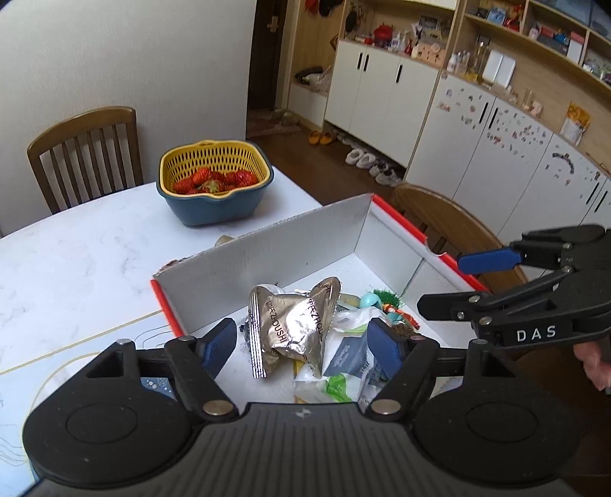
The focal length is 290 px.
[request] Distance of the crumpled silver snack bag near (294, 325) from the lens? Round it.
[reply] 0.25 m.
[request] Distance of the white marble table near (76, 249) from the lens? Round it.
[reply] 0.36 m.
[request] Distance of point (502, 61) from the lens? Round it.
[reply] 1.23 m.
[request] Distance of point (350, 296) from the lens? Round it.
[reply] 0.36 m.
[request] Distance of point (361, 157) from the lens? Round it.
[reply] 2.24 m.
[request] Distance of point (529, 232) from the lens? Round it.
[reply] 0.18 m.
